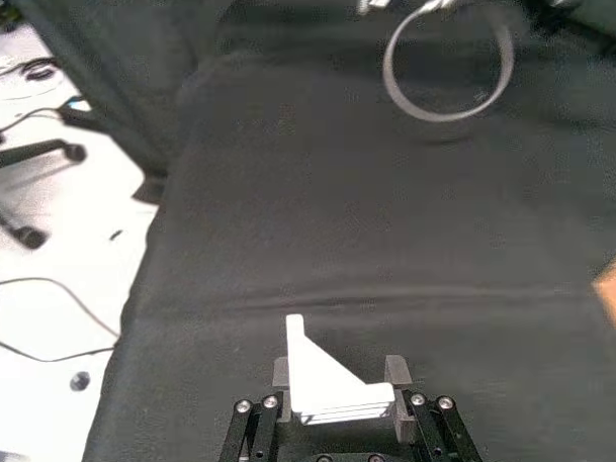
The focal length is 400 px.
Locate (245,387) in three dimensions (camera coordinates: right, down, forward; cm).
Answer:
(-3.2, 7.9, 20.0)

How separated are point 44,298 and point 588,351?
1248 millimetres

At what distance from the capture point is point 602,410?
0.18 meters

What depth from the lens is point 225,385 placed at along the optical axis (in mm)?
202

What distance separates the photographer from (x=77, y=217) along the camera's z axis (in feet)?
4.13

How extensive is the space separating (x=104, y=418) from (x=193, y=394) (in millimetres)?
45

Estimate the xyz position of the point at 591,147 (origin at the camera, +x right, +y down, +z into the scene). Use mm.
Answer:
(206, -61, 286)

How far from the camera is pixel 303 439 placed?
18.5 centimetres

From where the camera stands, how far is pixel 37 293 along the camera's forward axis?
109.9 cm

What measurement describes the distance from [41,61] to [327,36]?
6.658 ft

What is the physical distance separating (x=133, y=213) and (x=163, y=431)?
1170 mm

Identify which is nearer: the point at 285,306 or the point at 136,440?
the point at 136,440

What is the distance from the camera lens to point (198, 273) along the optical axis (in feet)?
0.79

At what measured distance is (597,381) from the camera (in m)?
0.19

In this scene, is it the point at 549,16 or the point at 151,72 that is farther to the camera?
the point at 151,72

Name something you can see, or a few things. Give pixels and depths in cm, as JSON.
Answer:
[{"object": "white angle iron", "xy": [314, 366], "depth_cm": 15.0}]

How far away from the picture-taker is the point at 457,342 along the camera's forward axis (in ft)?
0.68

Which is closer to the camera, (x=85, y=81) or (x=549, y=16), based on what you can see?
(x=549, y=16)
